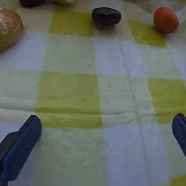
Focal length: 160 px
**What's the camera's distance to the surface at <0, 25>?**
134 mm

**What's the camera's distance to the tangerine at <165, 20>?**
206 mm

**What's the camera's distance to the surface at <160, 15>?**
208 mm

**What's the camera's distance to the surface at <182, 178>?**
118 mm

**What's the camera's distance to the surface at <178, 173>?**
121 mm

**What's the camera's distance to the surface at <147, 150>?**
129 mm

